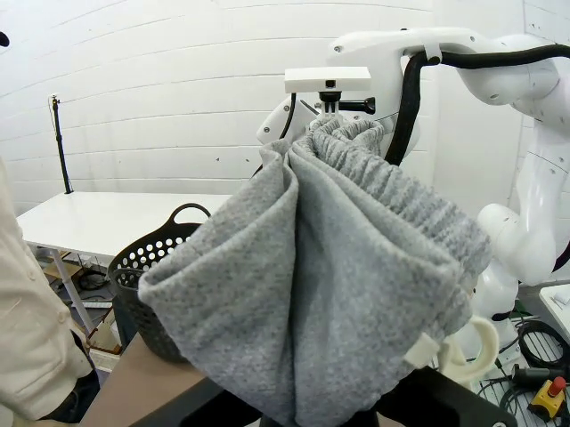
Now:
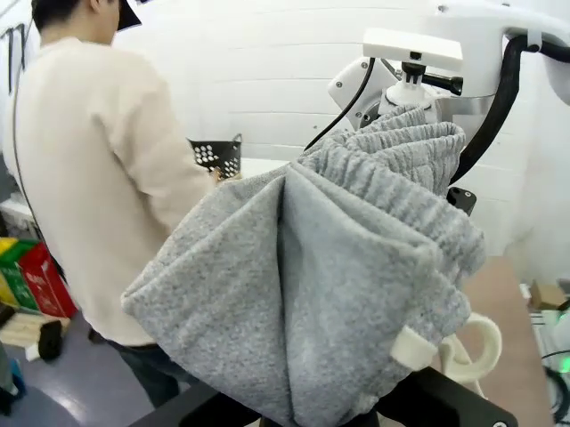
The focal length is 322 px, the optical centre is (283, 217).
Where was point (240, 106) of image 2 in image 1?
[148, 142]
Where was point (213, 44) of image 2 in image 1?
[122, 83]
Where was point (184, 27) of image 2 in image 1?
[97, 67]
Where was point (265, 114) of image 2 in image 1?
[171, 149]
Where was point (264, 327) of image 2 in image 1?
moved
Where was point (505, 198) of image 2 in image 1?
hidden
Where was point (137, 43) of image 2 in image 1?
[56, 84]
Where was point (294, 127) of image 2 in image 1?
[197, 160]
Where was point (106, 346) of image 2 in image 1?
hidden
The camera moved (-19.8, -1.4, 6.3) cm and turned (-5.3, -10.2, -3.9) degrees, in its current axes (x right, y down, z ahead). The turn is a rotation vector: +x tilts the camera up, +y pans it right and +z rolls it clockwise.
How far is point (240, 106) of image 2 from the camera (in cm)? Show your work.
Match in image 1: (148, 142)
Lens distortion: too large to triangulate
Depth by eye ≈ 175.3 cm
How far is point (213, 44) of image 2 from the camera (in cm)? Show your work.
Match in image 1: (122, 83)
Lens distortion: too large to triangulate
Depth by eye ≈ 162.2 cm
